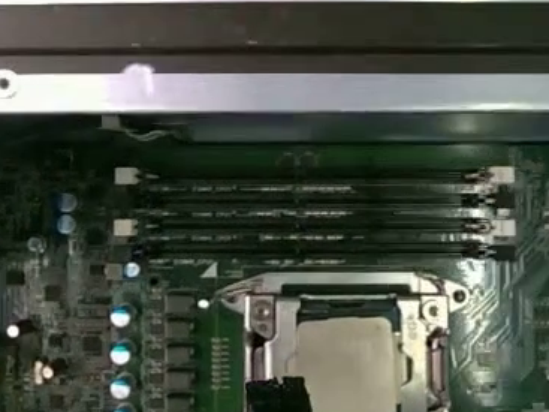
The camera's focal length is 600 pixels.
what is distance of pixel (471, 234) to the camera
(in cm) Roughly 24.8 cm.
If I'm looking through this camera, how far away is pixel (62, 11) in cm? 9.6 cm from the camera.
Which lies at a shorter distance from the camera: pixel (503, 30) or pixel (232, 369)? Pixel (503, 30) is closer to the camera.
Which one is deeper in the image, pixel (11, 83) or the cpu near (349, 369)? That's the cpu near (349, 369).
Depth to pixel (117, 385), please. (in cm) It's 23.7 cm away.
I want to know how far pixel (304, 406) is from the camera. (in cm) Somewhere near 14.1 cm.
